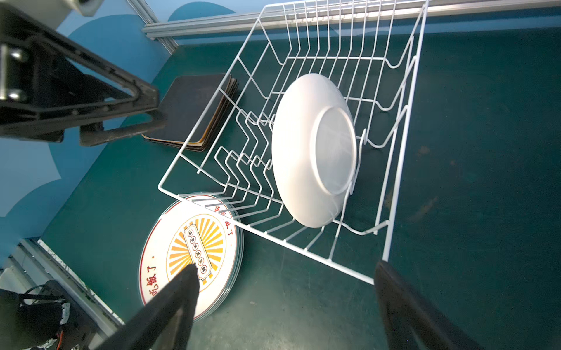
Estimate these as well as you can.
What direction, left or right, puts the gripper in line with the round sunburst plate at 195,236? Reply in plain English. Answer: To line up with the round sunburst plate at 195,236, the gripper must shift left.
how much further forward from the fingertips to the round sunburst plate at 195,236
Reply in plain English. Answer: Looking down the gripper's axis, the fingertips are behind the round sunburst plate at 195,236 by 21.8 cm.
